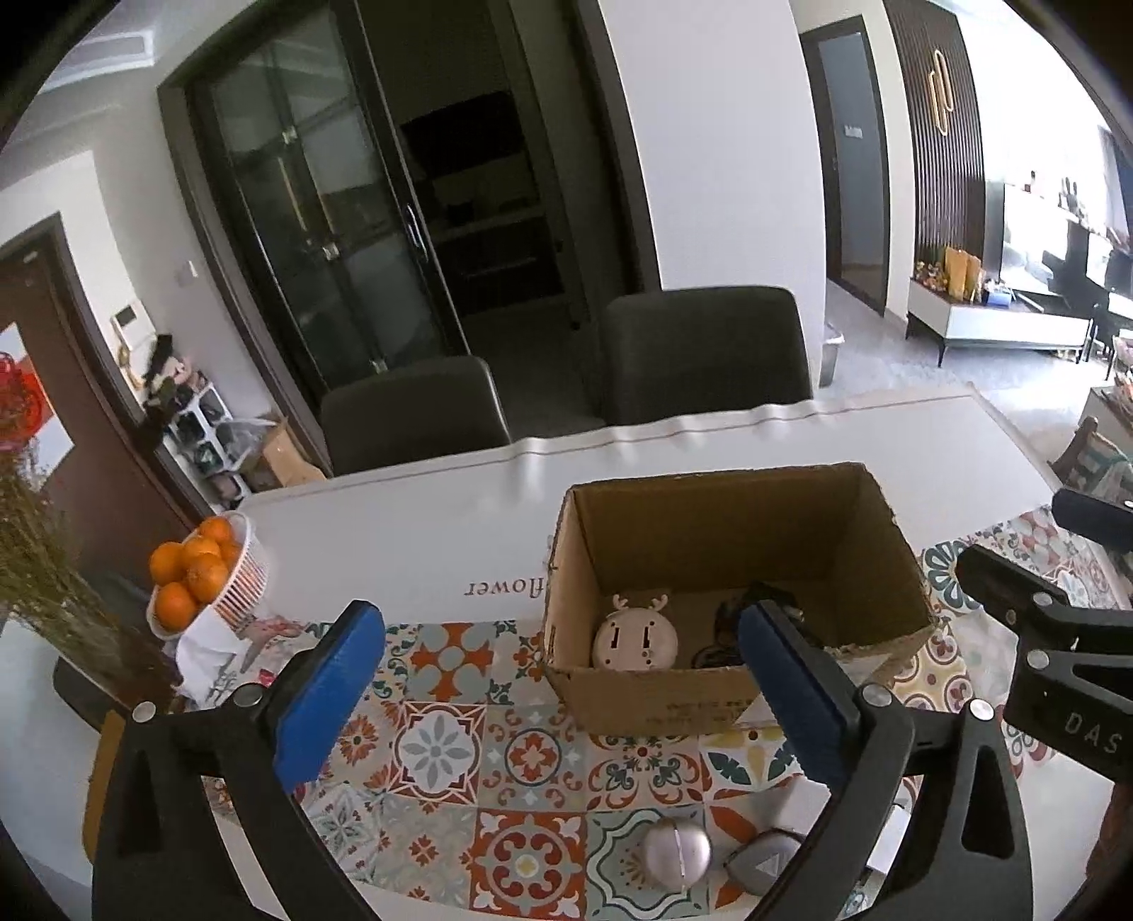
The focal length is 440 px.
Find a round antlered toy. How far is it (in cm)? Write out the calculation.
Position in the image: (636, 637)
Endpoints: (596, 633), (676, 632)
Apparent size = √((676 − 596)² + (633 − 632)²) = 80 px
Real size ≈ 6.7 cm
Depth = focal length × real size / apparent size = 440 × 6.7 / 80 = 36.9 cm
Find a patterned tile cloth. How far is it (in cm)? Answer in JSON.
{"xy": [454, 752], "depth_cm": 33.6}
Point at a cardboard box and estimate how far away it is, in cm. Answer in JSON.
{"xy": [730, 698], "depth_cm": 23.1}
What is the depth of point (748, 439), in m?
0.557
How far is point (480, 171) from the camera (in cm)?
258.7
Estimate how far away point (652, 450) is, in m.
0.583
